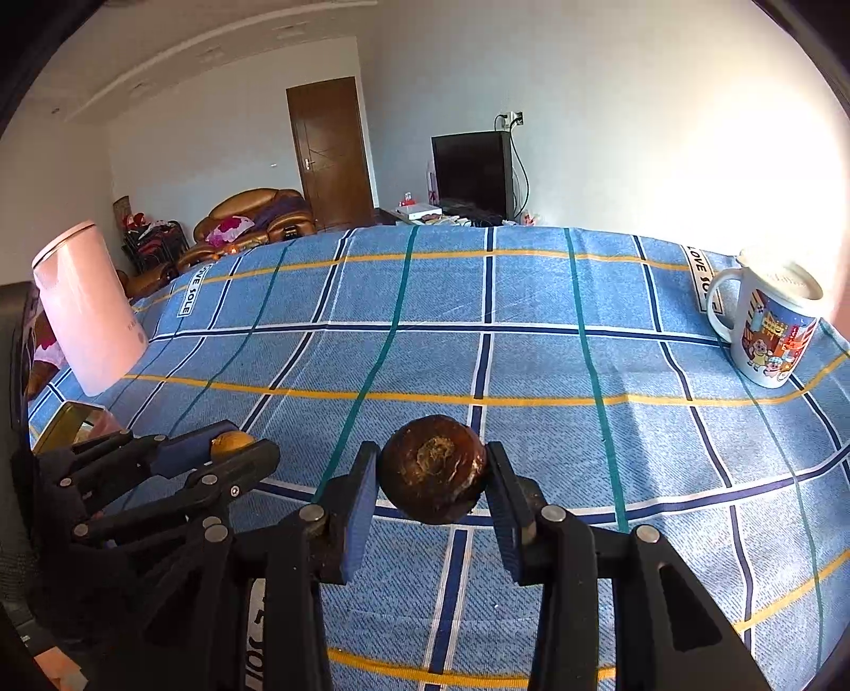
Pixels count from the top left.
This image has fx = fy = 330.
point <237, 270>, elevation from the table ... 5 cm.
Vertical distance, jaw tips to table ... 4 cm.
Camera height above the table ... 15 cm.
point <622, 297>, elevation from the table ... 2 cm.
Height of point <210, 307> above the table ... 2 cm.
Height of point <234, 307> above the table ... 2 cm.
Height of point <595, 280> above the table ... 3 cm.
